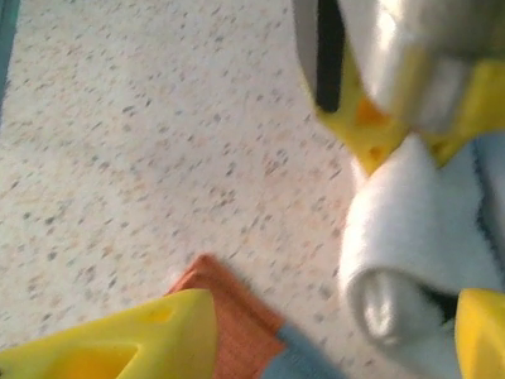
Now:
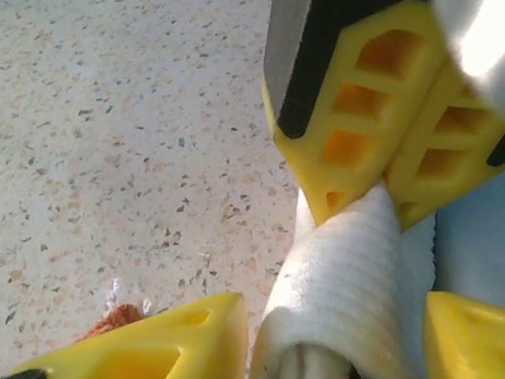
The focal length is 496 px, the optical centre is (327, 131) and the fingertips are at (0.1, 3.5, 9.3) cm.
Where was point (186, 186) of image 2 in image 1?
[229, 153]
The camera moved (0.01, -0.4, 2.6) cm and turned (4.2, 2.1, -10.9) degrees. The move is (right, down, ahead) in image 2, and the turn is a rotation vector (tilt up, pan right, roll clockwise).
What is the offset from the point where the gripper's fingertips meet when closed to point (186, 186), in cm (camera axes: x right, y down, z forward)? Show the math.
In image 1: (229, 153)
Lens distortion: small
Without the rotation = (229, 153) rotated by (-4.2, -2.1, 10.9) degrees = (204, 169)
Disparity in x = 204 - 186 = 18 px
Pixels from centre = 204 - 327 = -123 px
Depth = (focal length · move right - pixels from centre · move ahead) / disparity = (496 · 0.01 - (-123) · 2.6) / 18 = (4.96 - (-319.8)) / 18 = 324.76 / 18 = 18.0 cm
Right of the camera = (x - centre x) · depth / focal length = (186 - 327) · 18.0 / 496 = -5.1 cm
Down from the camera = (y - centre y) · depth / focal length = (186 - 131) · 18.0 / 496 = 2.0 cm
From the fingertips = (right, down, depth) - fingertips = (-5.1, 2.0, 18.0) - (0.1, 3.5, 9.3) = (-5.2, -1.5, 8.7) cm
If I closed now, would that point be between the fingertips? no
